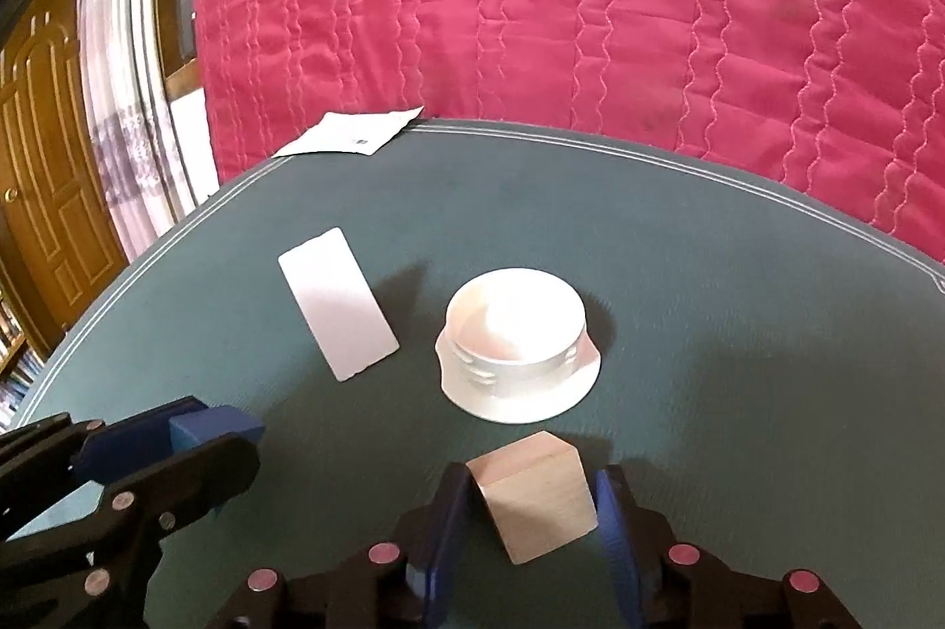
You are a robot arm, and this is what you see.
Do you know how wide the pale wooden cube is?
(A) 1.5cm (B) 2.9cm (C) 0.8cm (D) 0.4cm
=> (B)
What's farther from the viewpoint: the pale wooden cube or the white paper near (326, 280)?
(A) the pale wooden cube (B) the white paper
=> (B)
